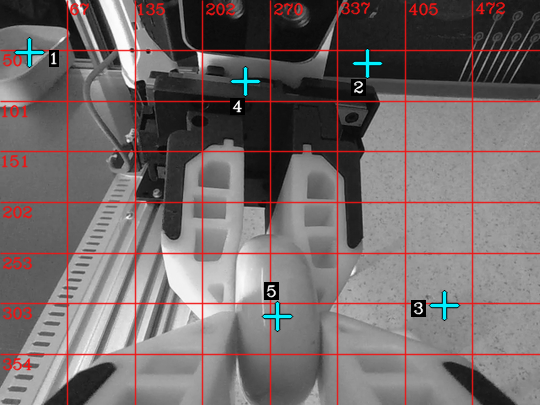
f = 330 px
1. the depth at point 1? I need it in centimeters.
It's about 76.8 centimetres away.
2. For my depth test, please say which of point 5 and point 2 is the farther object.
Point 2 lies farther out.
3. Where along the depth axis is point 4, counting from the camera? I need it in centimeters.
It's 13.2 centimetres away.
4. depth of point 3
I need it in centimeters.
That's 38.7 centimetres.
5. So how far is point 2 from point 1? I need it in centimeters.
That's roughly 78.4 centimetres.
